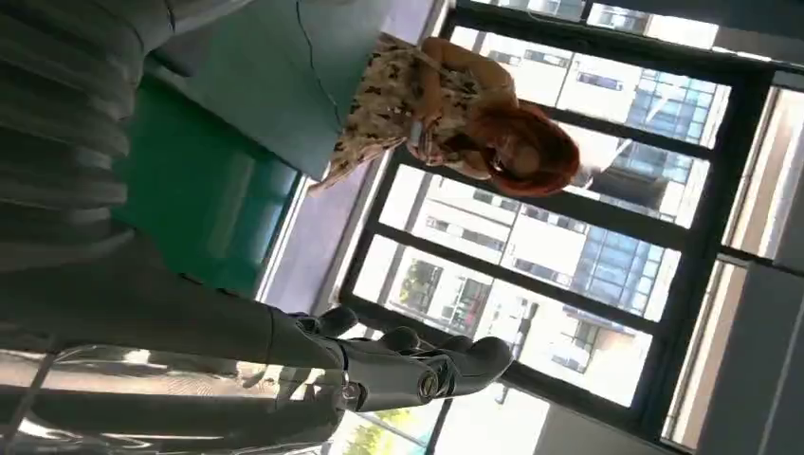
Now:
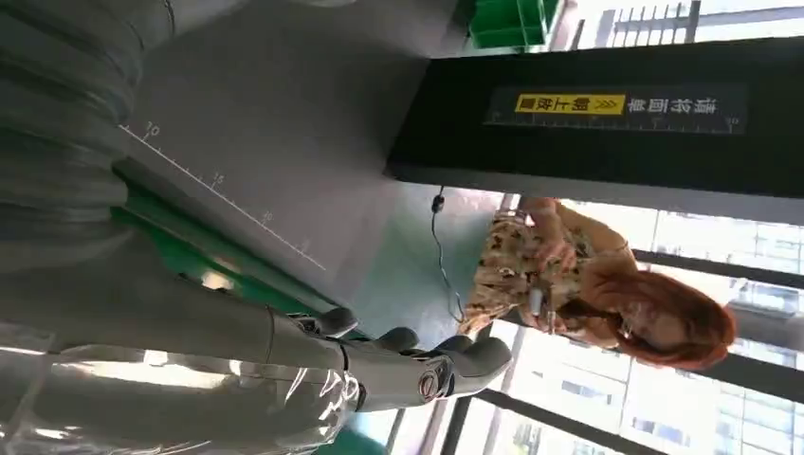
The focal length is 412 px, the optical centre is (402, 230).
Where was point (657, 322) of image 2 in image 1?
[521, 154]
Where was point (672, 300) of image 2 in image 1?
[538, 135]
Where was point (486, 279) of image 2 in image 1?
[382, 109]
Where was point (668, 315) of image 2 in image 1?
[530, 147]
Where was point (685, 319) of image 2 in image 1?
[541, 151]
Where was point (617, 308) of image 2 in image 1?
[494, 143]
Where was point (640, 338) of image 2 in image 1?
[507, 170]
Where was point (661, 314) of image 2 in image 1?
[524, 147]
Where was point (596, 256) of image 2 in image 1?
[483, 93]
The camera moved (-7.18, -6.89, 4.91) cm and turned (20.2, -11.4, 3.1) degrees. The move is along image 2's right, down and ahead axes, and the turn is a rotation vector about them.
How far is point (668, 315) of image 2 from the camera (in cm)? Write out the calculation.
Same point in image 1: (530, 147)
Lens distortion: small
Corrected for the turn = (530, 147) rotated by (-20.2, 11.4, -3.1) degrees = (625, 284)
Disparity in x = 625 - 668 = -43 px
Pixels from centre = 625 - 402 = 223 px
Depth = (focal length * move right - pixels from centre * move ahead) / disparity = (412 * (-7.18) - 223 * 4.91) / (-43) = (-2958.16 - 1094.93) / (-43) = -4053.09 / (-43) = 94.3 cm
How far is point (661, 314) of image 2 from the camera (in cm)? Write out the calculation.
Same point in image 1: (524, 147)
Lens distortion: small
Corrected for the turn = (524, 147) rotated by (-20.2, 11.4, -3.1) degrees = (618, 284)
Disparity in x = 618 - 661 = -43 px
Pixels from centre = 618 - 402 = 216 px
Depth = (focal length * move right - pixels from centre * move ahead) / disparity = (412 * (-7.18) - 216 * 4.91) / (-43) = (-2958.16 - 1060.56) / (-43) = -4018.72 / (-43) = 93.5 cm
